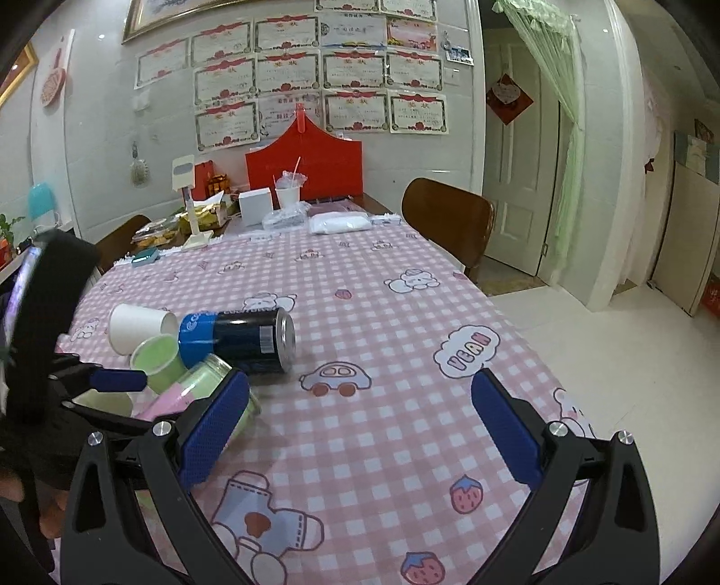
Compare the depth of pixel column 558, row 232 and pixel column 382, row 161; which is closer to the camera?
Pixel column 382, row 161
Compare the depth of pixel column 146, row 392 and pixel column 159, row 430; which is closer to the camera?
Pixel column 159, row 430
Compare the depth of pixel column 267, row 130 and pixel column 393, row 289; which is closer to the camera?
Pixel column 393, row 289
Between pixel column 393, row 289 and pixel column 529, row 164, how far is it?
192.1cm
Work out how far pixel column 529, row 164 is from the camera's viewpoint.
158.9cm
Distance of pixel column 159, row 430 relative to pixel column 382, row 161?
122.9cm
